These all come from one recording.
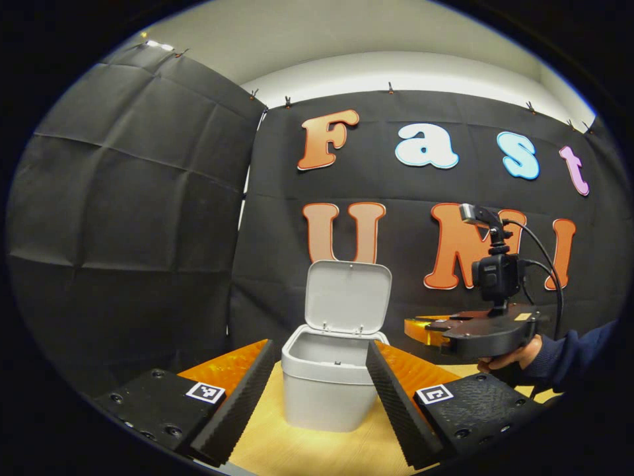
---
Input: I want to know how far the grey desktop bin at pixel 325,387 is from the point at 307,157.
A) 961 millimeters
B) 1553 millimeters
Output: A) 961 millimeters
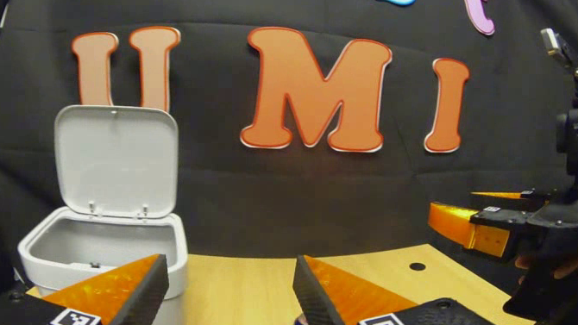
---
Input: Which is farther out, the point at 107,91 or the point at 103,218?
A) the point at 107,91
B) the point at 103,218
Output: A) the point at 107,91
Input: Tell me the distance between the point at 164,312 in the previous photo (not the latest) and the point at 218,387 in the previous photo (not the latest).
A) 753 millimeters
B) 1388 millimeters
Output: A) 753 millimeters
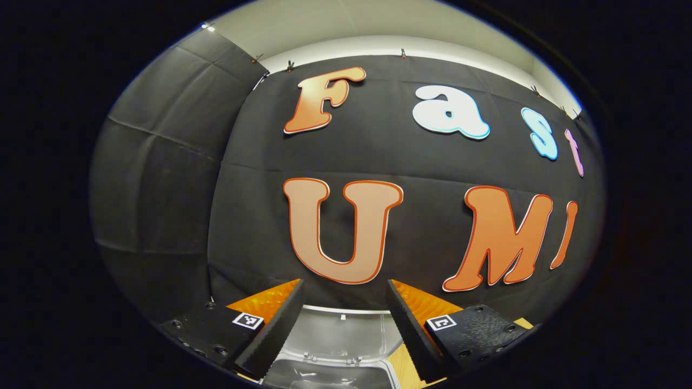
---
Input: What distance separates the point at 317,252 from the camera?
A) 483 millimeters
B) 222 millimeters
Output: A) 483 millimeters
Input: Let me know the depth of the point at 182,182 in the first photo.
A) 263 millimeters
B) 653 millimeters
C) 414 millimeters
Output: B) 653 millimeters
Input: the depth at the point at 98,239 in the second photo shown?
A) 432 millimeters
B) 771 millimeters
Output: A) 432 millimeters
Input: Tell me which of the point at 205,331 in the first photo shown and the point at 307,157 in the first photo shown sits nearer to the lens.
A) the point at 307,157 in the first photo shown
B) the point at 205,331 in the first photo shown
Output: B) the point at 205,331 in the first photo shown
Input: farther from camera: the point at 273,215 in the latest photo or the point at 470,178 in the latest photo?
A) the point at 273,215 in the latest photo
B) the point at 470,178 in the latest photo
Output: A) the point at 273,215 in the latest photo
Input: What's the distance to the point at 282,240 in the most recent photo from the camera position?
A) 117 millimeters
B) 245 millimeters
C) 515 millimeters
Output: C) 515 millimeters
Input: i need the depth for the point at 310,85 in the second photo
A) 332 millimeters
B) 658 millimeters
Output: B) 658 millimeters
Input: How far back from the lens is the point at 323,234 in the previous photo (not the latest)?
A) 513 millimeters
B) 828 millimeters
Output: B) 828 millimeters
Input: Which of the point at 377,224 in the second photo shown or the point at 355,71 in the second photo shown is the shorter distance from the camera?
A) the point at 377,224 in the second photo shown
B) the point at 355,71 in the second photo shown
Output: B) the point at 355,71 in the second photo shown
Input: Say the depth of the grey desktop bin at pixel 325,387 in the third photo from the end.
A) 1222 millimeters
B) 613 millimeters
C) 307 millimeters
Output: C) 307 millimeters
